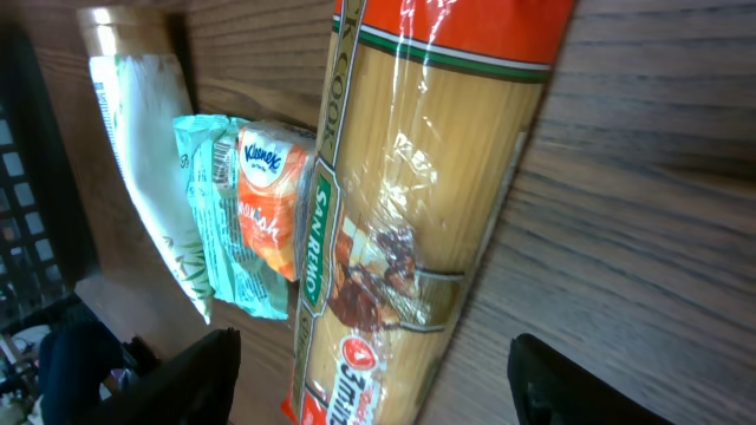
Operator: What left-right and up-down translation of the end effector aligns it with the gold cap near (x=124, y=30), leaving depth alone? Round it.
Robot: 6 in left, then 3 in up
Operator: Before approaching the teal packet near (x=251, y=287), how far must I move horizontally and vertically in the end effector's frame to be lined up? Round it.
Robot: 3 in left, then 3 in down
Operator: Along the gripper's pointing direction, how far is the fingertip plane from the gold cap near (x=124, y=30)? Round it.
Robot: 7 in
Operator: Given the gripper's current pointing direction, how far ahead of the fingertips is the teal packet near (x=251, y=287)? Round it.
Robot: 5 in
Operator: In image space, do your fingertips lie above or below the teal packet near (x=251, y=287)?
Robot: below
